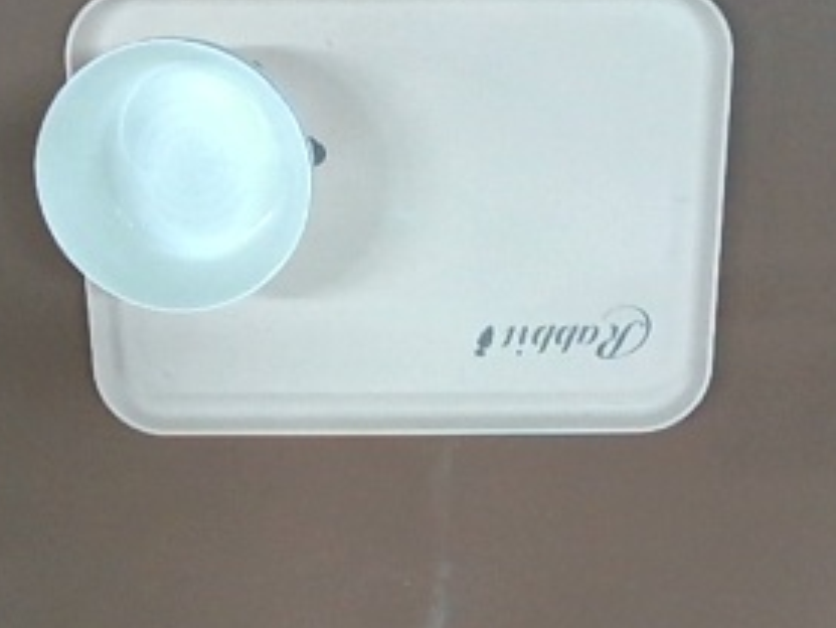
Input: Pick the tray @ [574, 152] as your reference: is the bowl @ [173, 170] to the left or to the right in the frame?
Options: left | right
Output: left
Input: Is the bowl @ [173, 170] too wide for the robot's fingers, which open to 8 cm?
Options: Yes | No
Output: Yes
